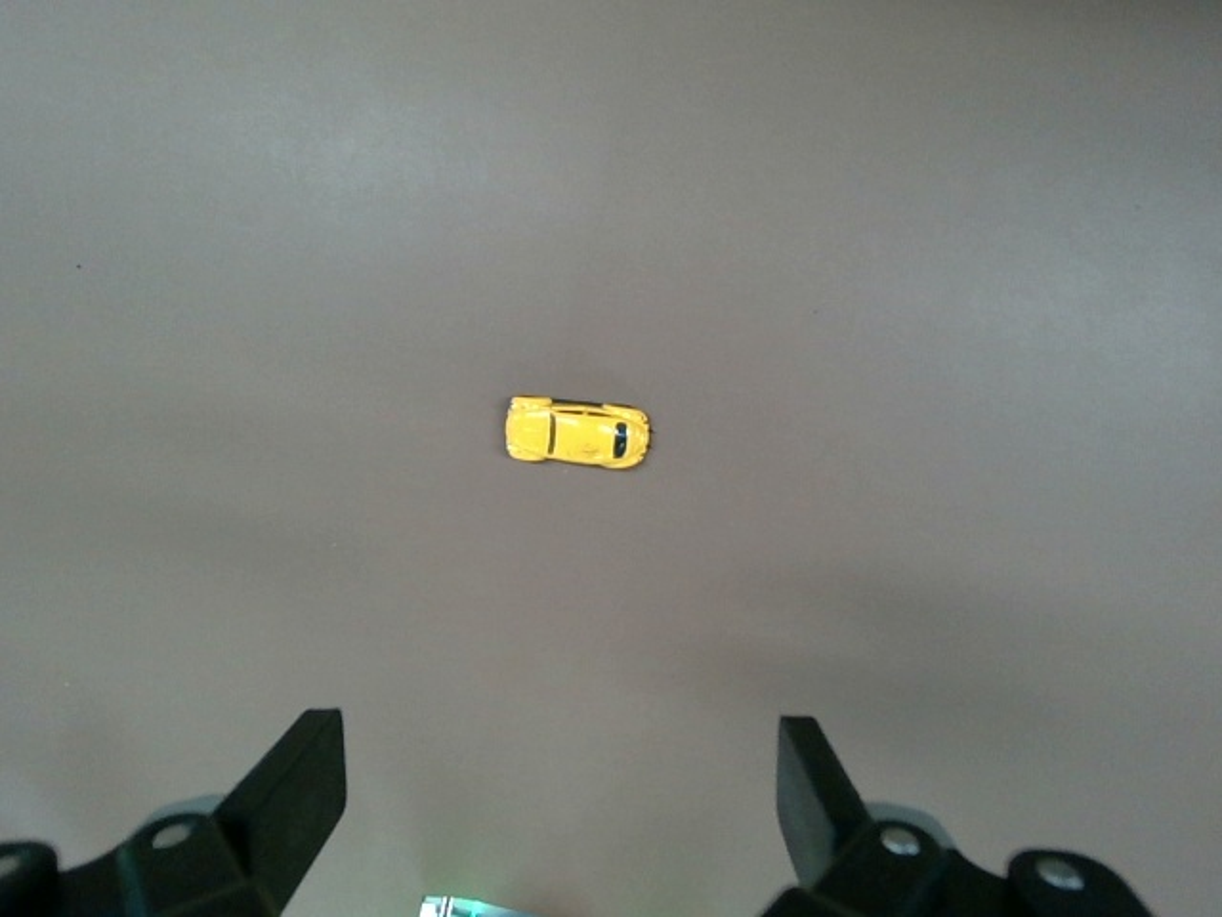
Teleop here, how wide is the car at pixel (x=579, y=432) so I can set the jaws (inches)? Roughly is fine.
Just about 2 in.
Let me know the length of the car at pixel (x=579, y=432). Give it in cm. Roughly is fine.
I make the car at pixel (x=579, y=432) about 11 cm.
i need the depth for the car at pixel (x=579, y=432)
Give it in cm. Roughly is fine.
Maybe 54 cm.
